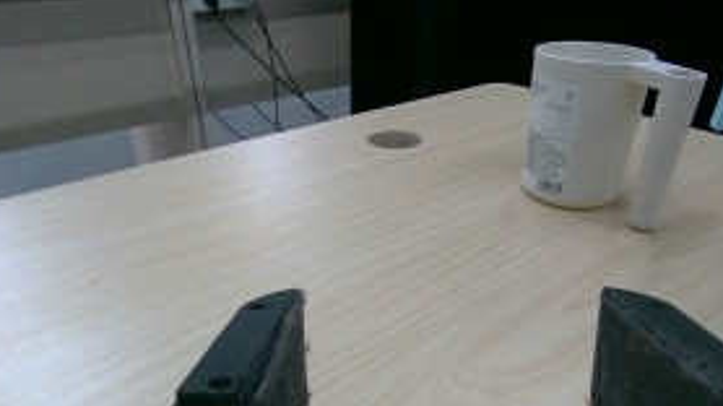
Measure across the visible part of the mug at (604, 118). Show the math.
Actual size ≈ 11.4 cm
Opposite edges: (579, 207), (626, 44)
Apparent size = sqrt((626 - 579)^2 + (207 - 44)^2) = 170 px
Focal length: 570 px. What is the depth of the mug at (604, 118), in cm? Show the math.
Depth = focal length * actual size / apparent size = 570 * 11.4 / 170 = 38.2 cm
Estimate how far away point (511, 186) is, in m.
0.42
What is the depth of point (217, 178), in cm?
42.3
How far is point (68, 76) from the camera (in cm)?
132.8
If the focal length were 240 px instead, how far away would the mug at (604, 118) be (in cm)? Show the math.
Depth = focal length * actual size / apparent size = 240 * 11.4 / 170 = 16.1 cm
